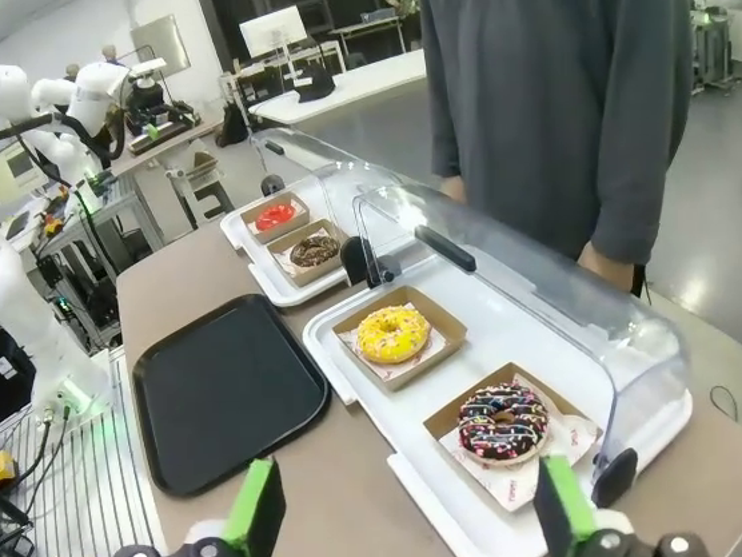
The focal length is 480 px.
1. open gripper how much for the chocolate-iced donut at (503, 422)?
roughly 88 millimeters
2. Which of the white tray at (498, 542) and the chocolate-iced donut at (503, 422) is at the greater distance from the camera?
the chocolate-iced donut
